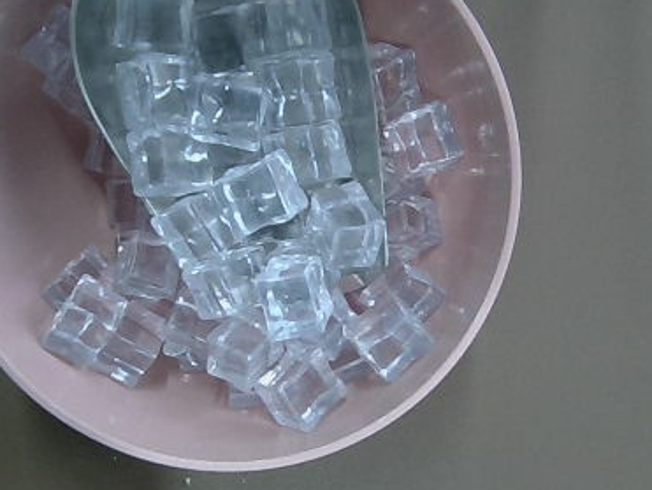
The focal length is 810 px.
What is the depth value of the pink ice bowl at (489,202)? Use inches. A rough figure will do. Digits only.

12

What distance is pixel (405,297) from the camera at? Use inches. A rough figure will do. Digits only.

12

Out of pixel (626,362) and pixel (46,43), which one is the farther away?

pixel (626,362)

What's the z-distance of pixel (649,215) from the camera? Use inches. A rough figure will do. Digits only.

15

